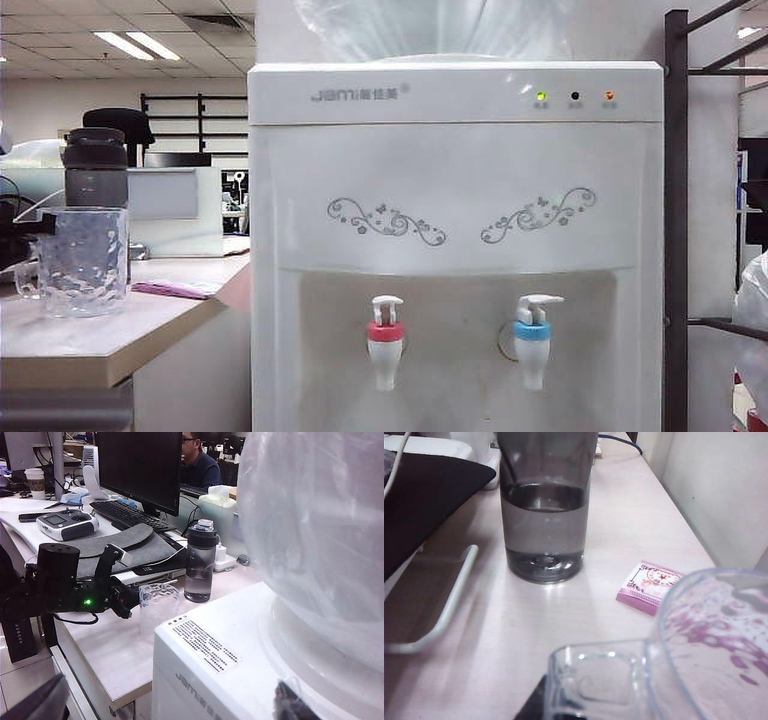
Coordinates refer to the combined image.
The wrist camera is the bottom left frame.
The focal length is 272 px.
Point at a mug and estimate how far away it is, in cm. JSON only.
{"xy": [157, 606], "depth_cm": 50.7}
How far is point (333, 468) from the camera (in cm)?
12.7
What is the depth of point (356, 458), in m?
0.119
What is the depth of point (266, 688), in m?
0.207
